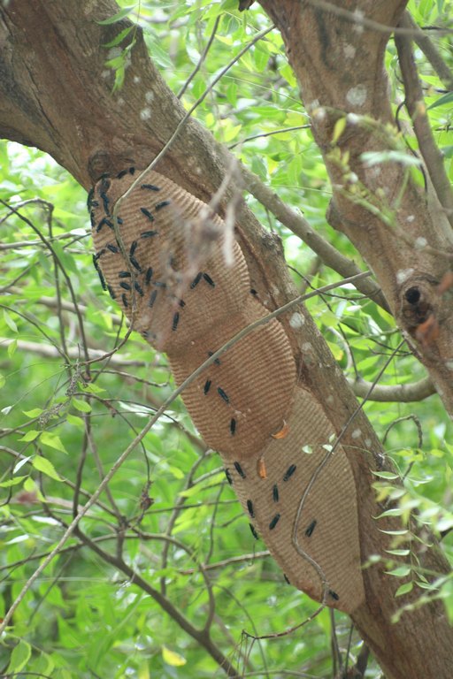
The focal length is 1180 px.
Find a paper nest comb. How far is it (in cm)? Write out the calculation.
Pixel: (234, 380)
Opposite edges: (121, 175), (358, 603)
Span in pixels = √((358 - 121)² + (603 - 175)²) = 489 px
True span ≈ 56.0 cm
Distance = focal length × true span / span in pixels = 1180 × 56.0 / 489 = 135.1 cm
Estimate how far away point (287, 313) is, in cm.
138.5
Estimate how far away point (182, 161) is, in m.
1.350
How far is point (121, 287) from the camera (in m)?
1.328
